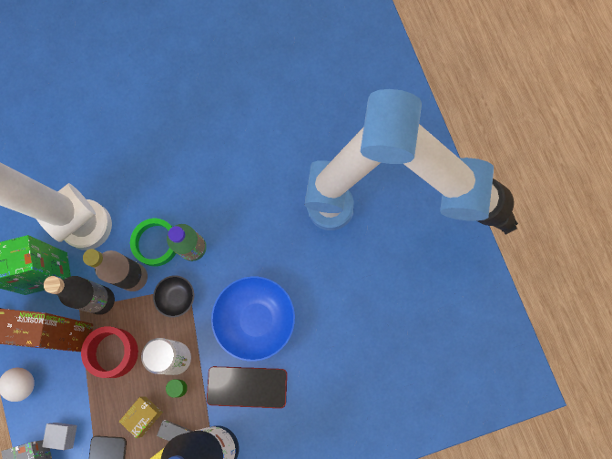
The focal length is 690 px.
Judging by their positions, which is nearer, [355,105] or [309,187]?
[309,187]

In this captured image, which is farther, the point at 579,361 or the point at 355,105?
the point at 579,361

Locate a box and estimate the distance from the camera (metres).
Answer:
(21, 264), 1.282 metres

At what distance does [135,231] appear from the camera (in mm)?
1438

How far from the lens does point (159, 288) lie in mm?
1413

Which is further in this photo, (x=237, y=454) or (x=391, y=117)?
(x=237, y=454)

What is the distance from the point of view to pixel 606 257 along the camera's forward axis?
216.3cm

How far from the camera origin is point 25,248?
128.8 cm

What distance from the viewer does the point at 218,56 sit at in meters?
1.537

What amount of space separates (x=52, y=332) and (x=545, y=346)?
4.878 ft

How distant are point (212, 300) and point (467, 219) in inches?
22.69

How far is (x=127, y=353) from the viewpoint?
135.7cm

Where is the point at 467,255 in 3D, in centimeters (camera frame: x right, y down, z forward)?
(32.5, 5.2, 139.4)

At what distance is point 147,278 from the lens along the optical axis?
143.6 centimetres

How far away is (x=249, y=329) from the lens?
1.394 metres

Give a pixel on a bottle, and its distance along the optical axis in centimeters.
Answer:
[81, 293], 128.1 centimeters

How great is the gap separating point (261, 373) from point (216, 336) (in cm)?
11.7

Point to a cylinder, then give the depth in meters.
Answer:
(176, 388), 1.349 meters

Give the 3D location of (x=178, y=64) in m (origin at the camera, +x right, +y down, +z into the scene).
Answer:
(-0.285, -0.368, 1.542)

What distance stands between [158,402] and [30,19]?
0.926m
